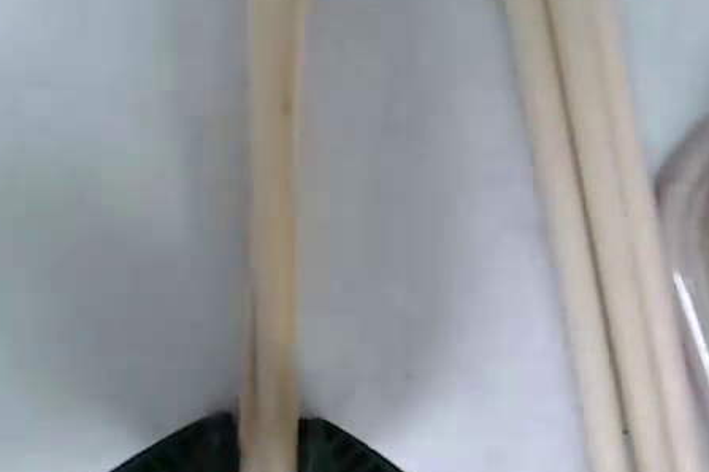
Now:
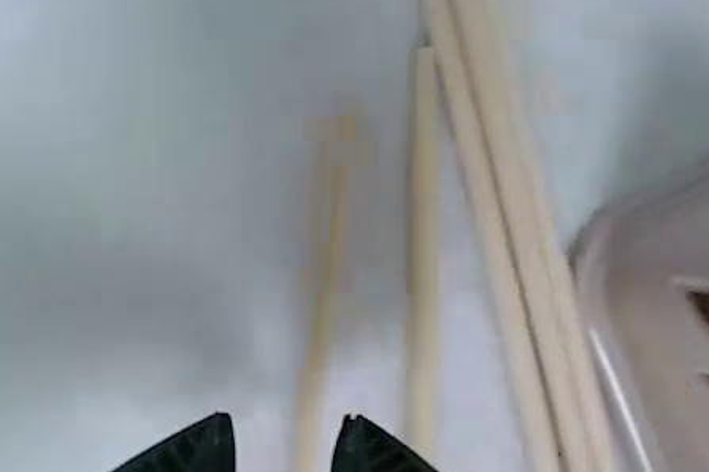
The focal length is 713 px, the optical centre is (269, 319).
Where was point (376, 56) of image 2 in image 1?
out of view
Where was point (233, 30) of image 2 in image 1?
out of view
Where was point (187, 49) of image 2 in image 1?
out of view
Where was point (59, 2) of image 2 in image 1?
out of view
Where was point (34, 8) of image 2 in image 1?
out of view
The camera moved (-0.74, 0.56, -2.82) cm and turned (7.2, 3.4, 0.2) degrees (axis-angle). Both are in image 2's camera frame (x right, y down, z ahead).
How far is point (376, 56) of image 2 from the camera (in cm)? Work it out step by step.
Match in image 1: out of view, so can't triangulate
Depth ≈ 14.0 cm
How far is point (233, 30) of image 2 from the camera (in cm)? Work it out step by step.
Match in image 1: out of view, so can't triangulate
Depth ≈ 13.5 cm
